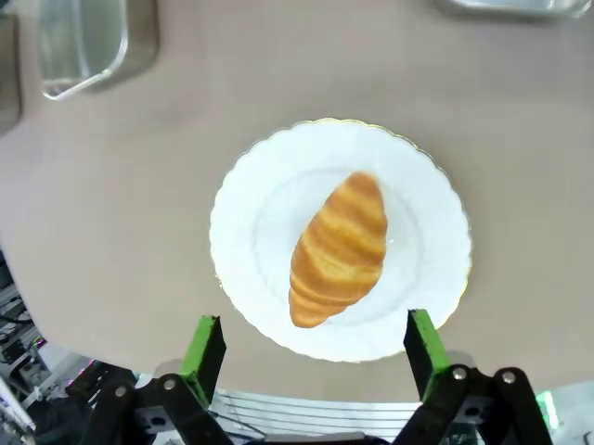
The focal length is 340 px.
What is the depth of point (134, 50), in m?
0.221
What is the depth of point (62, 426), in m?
1.347
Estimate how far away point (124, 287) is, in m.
0.373
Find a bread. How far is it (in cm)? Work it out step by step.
Pixel: (338, 247)
Edges: (294, 247), (385, 252)
Span in pixels = √((385 − 294)² + (252 − 247)²) = 91 px
Real span ≈ 6.8 cm
Distance = focal length × real span ÷ span in pixels = 340 × 6.8 ÷ 91 = 25.4 cm
